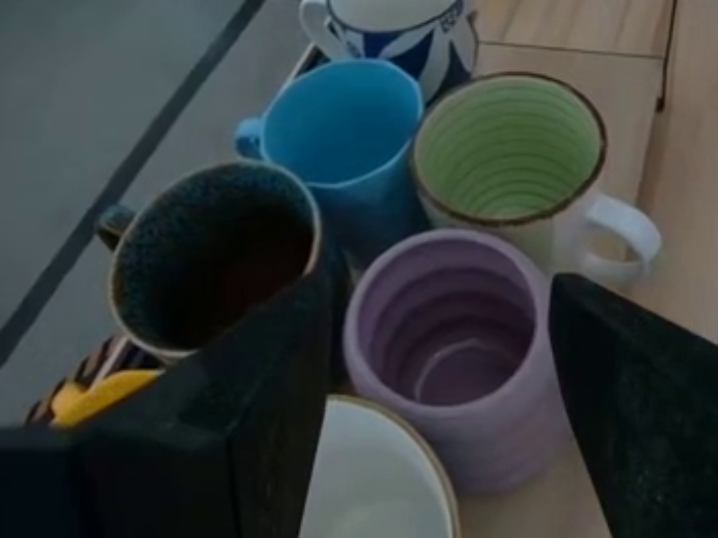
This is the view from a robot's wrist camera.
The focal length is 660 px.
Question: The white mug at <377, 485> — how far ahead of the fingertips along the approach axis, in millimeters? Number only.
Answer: 76

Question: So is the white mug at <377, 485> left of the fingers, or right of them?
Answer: left

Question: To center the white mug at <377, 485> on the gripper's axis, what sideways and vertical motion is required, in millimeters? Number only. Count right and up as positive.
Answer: (-15, -110)

